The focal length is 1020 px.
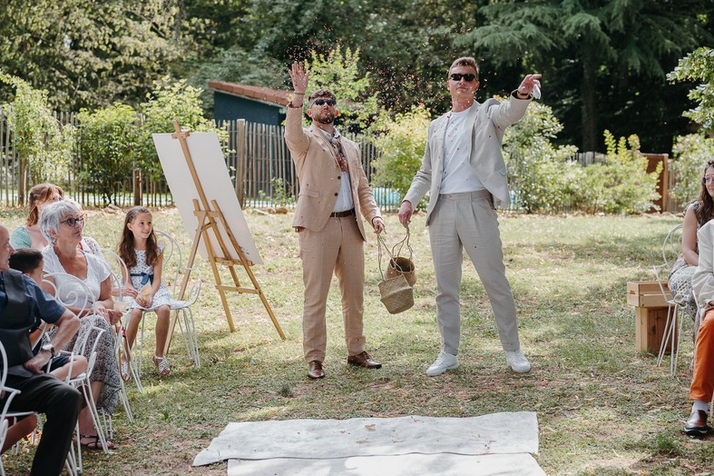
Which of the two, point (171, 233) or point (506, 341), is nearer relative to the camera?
point (506, 341)

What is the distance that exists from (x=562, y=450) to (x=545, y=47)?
21744 millimetres

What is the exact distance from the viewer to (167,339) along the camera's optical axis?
24.5 feet

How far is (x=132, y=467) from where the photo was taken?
522 cm

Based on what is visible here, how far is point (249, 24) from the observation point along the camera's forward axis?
30770 mm

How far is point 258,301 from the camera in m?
10.5

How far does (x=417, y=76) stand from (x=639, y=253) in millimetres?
15320

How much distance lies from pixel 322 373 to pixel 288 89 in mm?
21206

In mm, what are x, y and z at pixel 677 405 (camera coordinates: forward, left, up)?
(6128, -1944, -1016)

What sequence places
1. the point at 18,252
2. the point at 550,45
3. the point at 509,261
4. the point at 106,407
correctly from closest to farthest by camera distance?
1. the point at 18,252
2. the point at 106,407
3. the point at 509,261
4. the point at 550,45

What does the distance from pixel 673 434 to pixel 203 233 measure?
4.29 m

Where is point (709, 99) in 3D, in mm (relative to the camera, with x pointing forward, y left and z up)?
(11326, -3972, 1561)

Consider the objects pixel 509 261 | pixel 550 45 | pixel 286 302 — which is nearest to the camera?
pixel 286 302

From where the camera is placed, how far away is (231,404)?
6.50 metres

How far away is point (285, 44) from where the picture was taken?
1136 inches

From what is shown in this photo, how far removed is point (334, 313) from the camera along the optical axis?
9750 millimetres

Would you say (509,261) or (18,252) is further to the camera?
(509,261)

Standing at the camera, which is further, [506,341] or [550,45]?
[550,45]

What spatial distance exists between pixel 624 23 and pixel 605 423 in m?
21.6

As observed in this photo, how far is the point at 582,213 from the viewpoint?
1964cm

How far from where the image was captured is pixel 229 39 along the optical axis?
3216 centimetres

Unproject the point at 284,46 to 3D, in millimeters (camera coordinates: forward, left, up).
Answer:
(28861, 2060, 5431)

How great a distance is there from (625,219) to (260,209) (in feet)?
22.1
